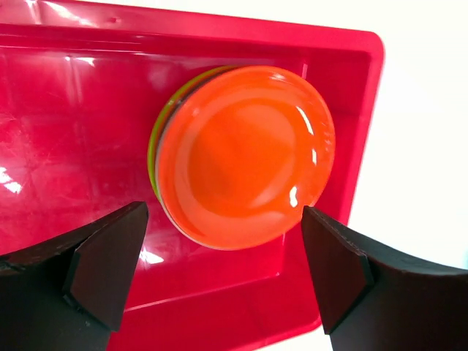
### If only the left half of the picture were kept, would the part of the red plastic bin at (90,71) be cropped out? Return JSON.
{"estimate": "no"}

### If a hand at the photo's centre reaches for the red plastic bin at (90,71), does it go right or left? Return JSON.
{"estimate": "left"}

